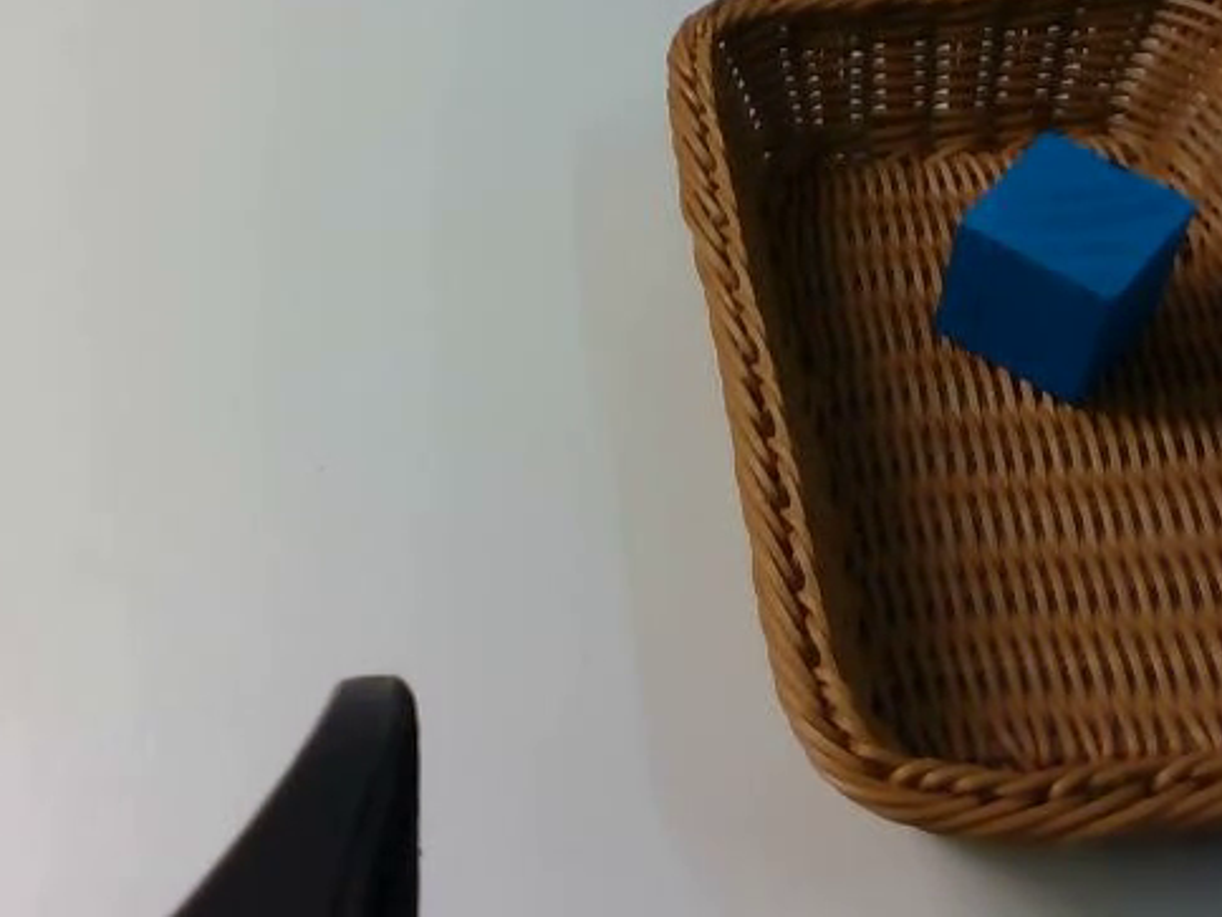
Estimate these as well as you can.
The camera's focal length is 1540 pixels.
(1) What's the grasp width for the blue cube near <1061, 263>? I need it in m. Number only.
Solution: 0.065
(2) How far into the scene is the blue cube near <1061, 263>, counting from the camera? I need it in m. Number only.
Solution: 0.440
